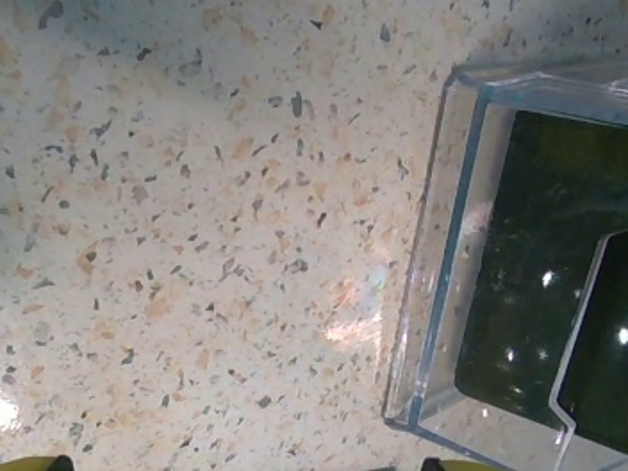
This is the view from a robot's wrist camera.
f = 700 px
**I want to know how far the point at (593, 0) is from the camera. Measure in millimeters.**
200 mm or so.

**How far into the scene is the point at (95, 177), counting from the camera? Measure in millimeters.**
It's roughly 116 mm from the lens.

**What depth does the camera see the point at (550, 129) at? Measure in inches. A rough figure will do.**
Around 7 in.

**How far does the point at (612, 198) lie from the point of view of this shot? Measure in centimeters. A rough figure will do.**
The point at (612, 198) sits about 17 cm away.

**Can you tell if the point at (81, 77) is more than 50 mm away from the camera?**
Yes.

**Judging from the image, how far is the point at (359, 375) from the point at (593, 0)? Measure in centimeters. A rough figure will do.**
That's roughly 12 cm.

